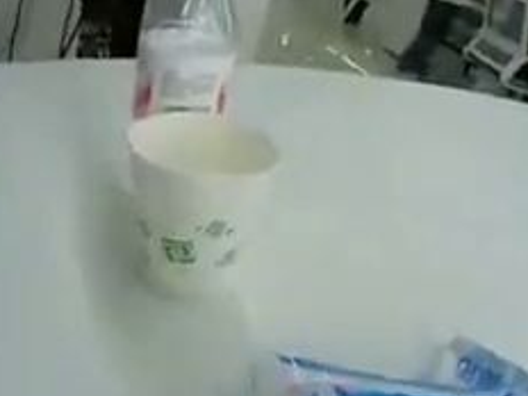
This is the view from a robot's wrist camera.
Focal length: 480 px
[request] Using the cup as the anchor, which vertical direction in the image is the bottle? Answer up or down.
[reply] Up
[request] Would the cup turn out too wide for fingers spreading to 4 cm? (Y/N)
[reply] Y
